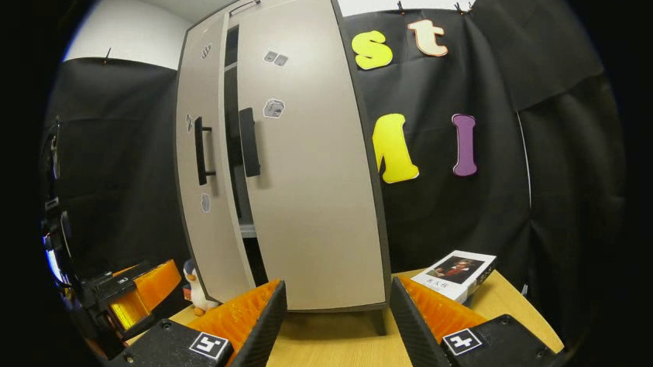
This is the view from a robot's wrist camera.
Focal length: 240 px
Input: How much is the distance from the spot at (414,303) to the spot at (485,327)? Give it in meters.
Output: Estimated: 0.049 meters.
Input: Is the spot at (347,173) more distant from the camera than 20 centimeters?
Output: yes
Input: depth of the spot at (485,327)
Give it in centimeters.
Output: Somewhere near 6.1 centimeters.
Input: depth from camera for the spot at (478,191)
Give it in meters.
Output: About 0.851 meters.
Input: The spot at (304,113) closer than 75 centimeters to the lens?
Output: yes
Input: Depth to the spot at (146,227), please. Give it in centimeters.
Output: 67.7 centimeters.
